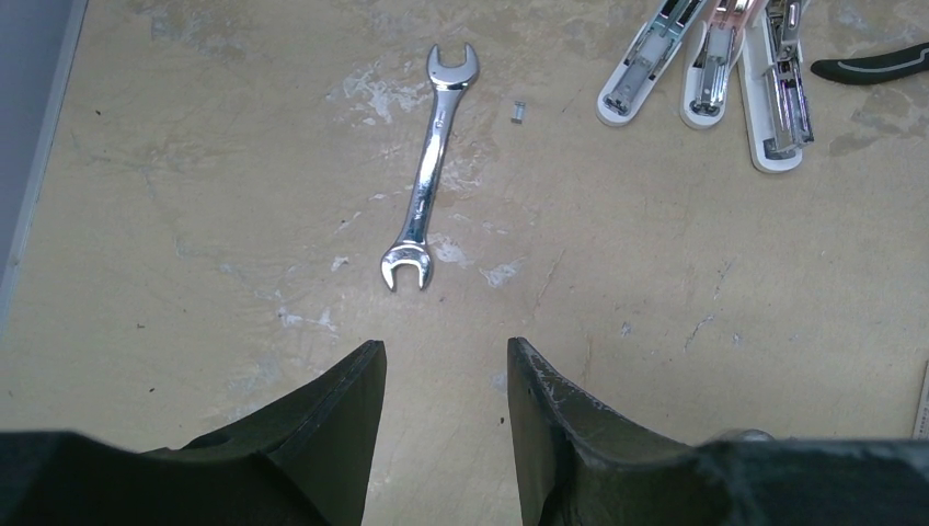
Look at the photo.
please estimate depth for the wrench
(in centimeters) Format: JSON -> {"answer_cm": 31.6}
